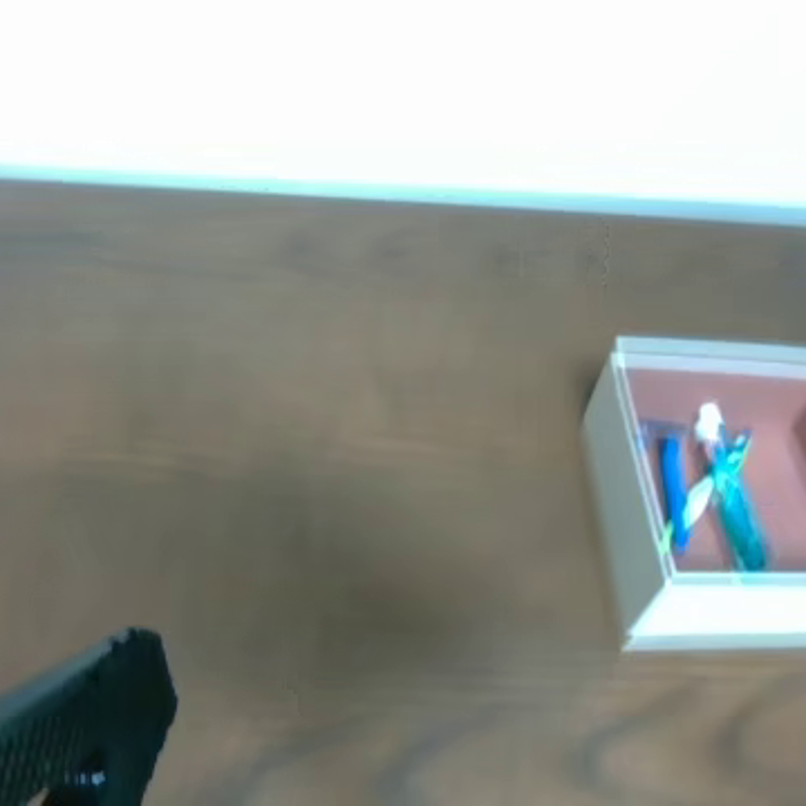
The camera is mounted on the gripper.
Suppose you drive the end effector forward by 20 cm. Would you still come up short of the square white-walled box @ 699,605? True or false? True.
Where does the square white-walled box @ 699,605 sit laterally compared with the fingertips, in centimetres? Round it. It's 12 cm right.
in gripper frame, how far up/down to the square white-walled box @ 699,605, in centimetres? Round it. It's 23 cm down in the gripper's frame.
